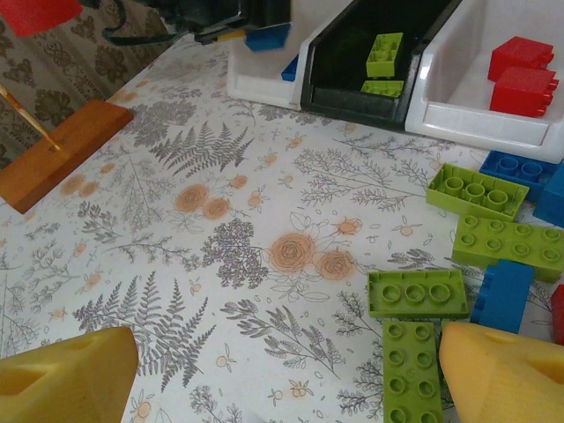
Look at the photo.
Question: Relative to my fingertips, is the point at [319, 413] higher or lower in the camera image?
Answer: In the camera image, the point at [319, 413] appears lower than the fingertips.

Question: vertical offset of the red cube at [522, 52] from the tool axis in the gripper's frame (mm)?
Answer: A correction of 72mm up.

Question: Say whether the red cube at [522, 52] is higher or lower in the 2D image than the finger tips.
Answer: The red cube at [522, 52] is higher in the 2D image.

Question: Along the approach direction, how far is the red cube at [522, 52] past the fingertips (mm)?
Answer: About 280mm, forward only.

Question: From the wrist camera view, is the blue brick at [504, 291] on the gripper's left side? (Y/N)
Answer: N

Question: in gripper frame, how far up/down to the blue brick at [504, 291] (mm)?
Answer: It's 57mm down in the gripper's frame.

